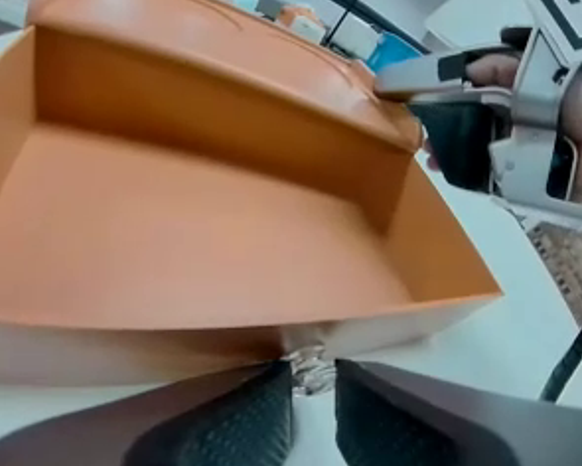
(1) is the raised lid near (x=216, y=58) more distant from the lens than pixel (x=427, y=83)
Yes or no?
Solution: No
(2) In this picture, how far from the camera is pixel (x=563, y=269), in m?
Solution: ~1.509 metres
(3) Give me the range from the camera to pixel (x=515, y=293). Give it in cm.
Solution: ~30.7 centimetres
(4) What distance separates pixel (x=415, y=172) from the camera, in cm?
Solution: ~19.8 centimetres
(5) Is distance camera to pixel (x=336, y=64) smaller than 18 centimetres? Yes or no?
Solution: No
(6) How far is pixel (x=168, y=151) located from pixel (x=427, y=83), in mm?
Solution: ~172 millimetres
